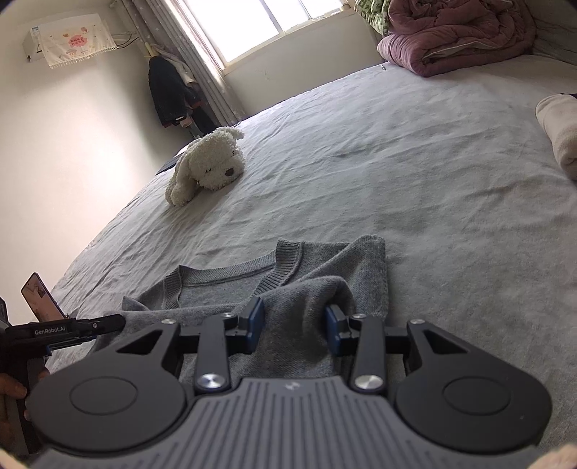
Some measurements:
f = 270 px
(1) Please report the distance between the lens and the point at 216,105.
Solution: 2.25m
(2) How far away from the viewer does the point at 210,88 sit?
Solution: 2.14m
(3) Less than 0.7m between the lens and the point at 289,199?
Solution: yes
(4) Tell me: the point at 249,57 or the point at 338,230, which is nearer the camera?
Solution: the point at 338,230
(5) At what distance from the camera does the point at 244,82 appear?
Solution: 2.19m
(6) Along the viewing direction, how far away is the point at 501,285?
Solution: 0.13m
